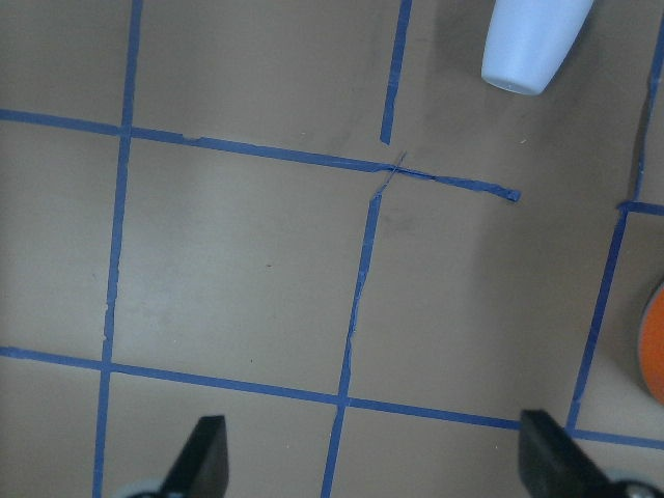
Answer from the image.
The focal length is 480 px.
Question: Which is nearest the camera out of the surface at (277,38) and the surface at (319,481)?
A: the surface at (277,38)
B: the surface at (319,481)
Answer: A: the surface at (277,38)

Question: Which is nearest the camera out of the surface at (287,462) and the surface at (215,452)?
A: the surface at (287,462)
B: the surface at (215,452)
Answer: B: the surface at (215,452)

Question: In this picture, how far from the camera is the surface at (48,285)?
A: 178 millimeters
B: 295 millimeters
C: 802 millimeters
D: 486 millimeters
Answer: D: 486 millimeters

